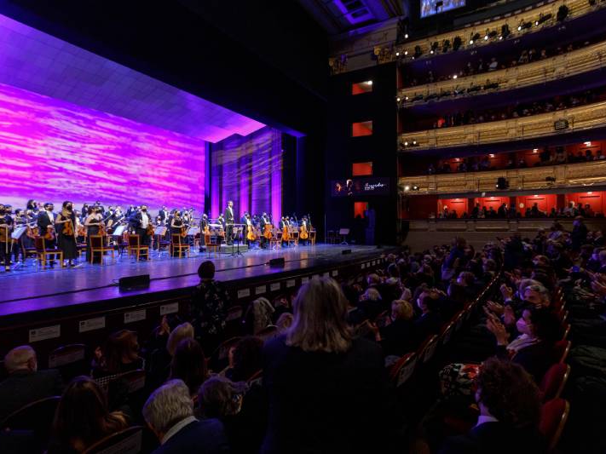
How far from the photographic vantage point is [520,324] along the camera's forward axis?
7.80 feet

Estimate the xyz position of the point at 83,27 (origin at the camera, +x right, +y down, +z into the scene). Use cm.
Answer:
(-464, -421, 761)

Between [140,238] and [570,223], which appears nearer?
[140,238]

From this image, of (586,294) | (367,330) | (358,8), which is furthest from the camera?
(358,8)

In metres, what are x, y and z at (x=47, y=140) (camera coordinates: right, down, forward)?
(-7.96, -2.68, 11.26)

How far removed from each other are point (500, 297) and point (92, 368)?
560cm

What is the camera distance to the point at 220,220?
1084 centimetres

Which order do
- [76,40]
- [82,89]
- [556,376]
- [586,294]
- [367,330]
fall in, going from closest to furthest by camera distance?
1. [556,376]
2. [367,330]
3. [586,294]
4. [76,40]
5. [82,89]

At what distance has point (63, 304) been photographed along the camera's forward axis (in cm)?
349

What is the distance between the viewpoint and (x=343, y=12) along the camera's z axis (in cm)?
1574

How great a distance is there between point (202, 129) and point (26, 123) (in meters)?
6.78

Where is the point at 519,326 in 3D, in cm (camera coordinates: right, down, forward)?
(148, 68, 238)

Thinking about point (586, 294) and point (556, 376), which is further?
point (586, 294)

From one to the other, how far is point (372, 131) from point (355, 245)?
6232 millimetres

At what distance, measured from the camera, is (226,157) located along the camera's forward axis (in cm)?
1806

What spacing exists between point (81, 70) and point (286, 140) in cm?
890

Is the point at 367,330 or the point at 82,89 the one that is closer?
the point at 367,330

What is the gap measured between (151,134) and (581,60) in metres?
16.8

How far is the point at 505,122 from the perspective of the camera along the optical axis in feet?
49.3

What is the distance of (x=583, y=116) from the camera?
515 inches

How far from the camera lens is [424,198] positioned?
17509 millimetres

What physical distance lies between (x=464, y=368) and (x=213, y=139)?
55.1 ft

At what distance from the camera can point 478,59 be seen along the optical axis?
1632 cm
